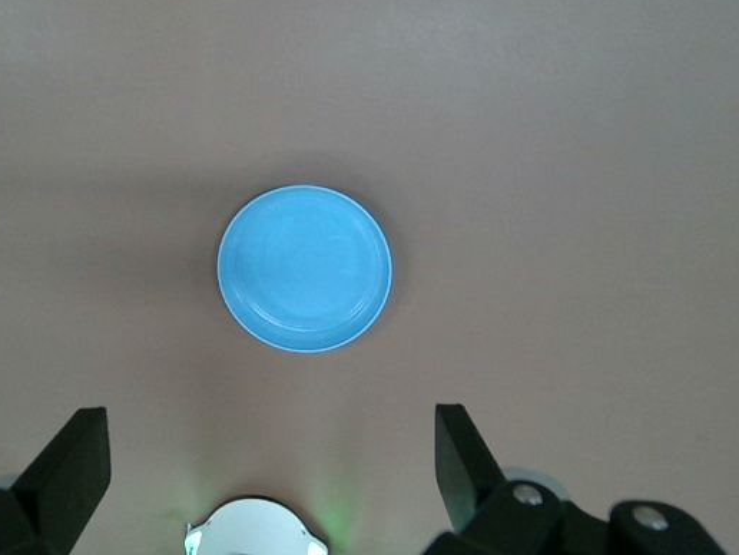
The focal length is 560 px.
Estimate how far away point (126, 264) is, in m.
0.667
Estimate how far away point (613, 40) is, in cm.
58.2
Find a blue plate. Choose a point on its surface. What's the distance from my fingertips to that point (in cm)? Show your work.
Where the fingertips would meet: at (271, 415), depth ≈ 16.4 cm
Blue plate: at (302, 267), depth ≈ 65.2 cm
Forward = object depth − fingertip depth = 65.2 − 16.4 = 48.8 cm
Right of the fingertips ≈ 0.4 cm
Down from the fingertips ≈ 0.4 cm
Straight-line distance = √(forward² + right² + down²) = √(48.8² + 0.4² + 0.4²) = 48.8 cm
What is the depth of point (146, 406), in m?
0.704
